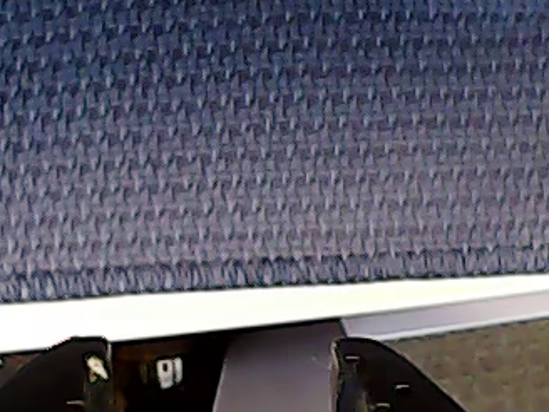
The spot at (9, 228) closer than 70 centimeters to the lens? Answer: Yep.
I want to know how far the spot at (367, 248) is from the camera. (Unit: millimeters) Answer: About 348 millimeters.
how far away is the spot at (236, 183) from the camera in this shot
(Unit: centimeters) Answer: About 34.3 centimeters.
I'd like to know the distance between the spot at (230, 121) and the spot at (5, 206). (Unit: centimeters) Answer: About 7.5 centimeters.
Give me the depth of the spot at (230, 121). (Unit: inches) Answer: About 13.4 inches.
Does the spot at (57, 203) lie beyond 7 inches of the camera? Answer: Yep.
